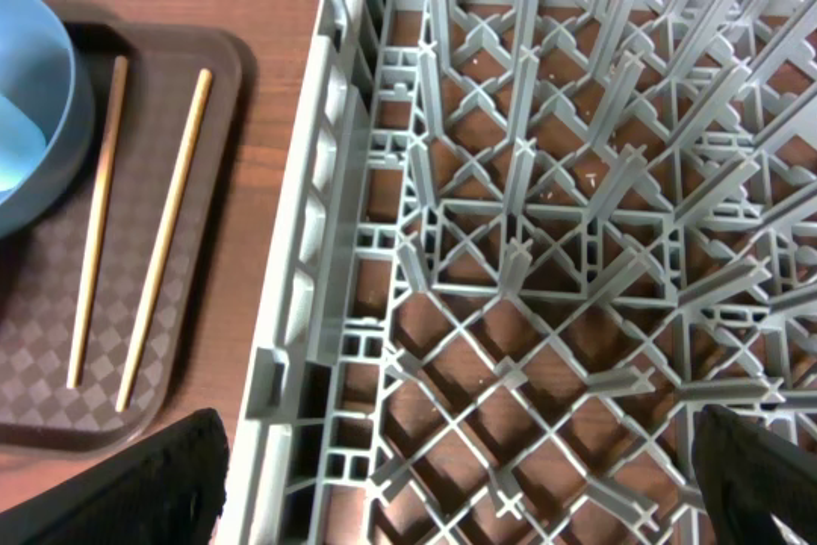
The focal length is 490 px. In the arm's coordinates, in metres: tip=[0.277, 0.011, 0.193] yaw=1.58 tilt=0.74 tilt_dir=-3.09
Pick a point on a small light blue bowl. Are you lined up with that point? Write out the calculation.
Small light blue bowl: at (24, 61)
Going straight down, the gripper lands at: (463, 436)
Offset right in the image ≈ -0.318 m
Offset up in the image ≈ 0.256 m
Image right, in the arm's axes = (cos(yaw), sin(yaw)) = (cos(1.58), sin(1.58)) = (-0.009, 1.000)
Image up, in the arm's axes = (-sin(yaw), cos(yaw)) = (-1.000, -0.009)
Move = offset right × image right + offset up × image up = -0.318 × (-0.009, 1.000) + 0.256 × (-1.000, -0.009) = (-0.253, -0.320) m
New position = tip + move = (0.277, 0.011) + (-0.253, -0.320) = (0.024, -0.309) m
Length of the move = √((-0.253)² + (-0.320)²) = 0.408 m
Lined up (within 0.02 m)? 0.408 ≥ 0.02, so no
